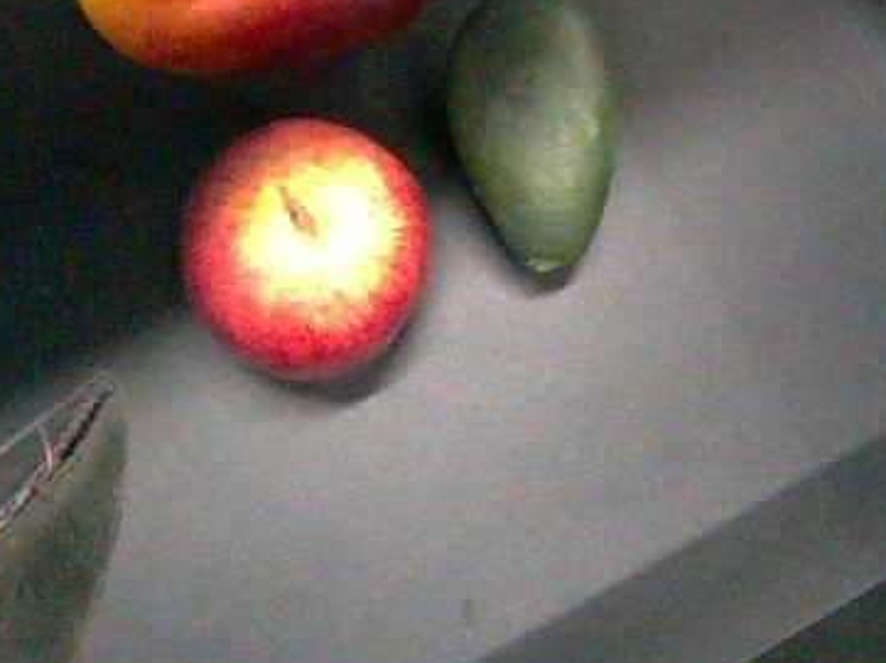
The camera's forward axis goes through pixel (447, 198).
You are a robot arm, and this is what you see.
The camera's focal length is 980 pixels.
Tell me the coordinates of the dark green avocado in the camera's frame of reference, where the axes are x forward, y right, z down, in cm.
(32.5, 3.0, -2.7)
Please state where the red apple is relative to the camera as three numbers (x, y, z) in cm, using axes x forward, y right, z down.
(27.3, -4.0, 1.3)
